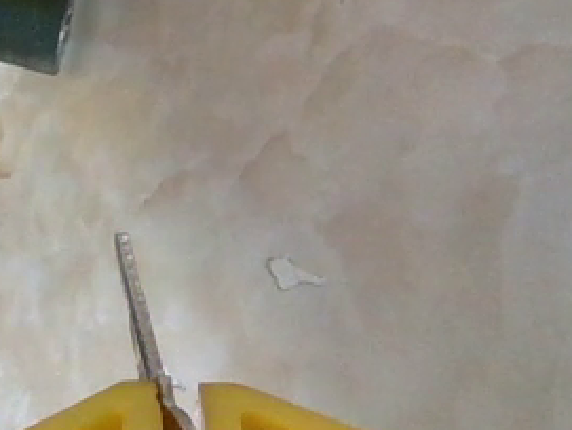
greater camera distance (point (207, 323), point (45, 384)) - Point (45, 384).
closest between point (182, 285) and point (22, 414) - Point (182, 285).
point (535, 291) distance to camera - 14.4 cm.
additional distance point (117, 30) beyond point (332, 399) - 5.6 cm.
